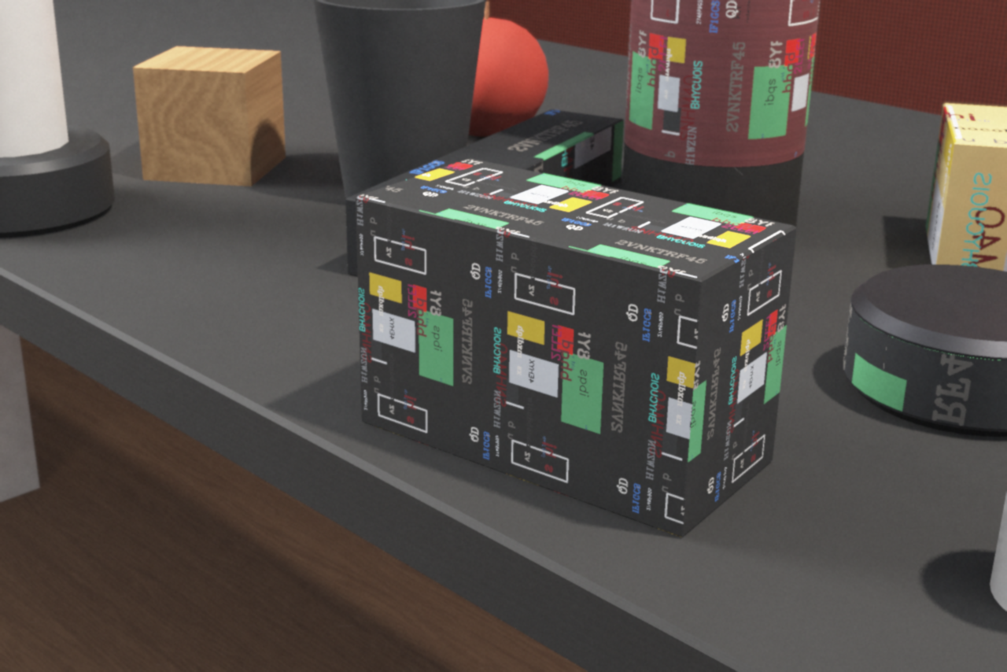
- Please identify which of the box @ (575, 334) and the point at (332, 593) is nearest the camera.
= box @ (575, 334)
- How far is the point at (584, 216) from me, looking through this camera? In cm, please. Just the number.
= 40.9
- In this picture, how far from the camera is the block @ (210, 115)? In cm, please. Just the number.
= 70.7
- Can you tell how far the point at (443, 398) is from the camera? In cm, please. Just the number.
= 43.0
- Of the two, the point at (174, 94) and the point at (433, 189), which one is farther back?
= point at (174, 94)
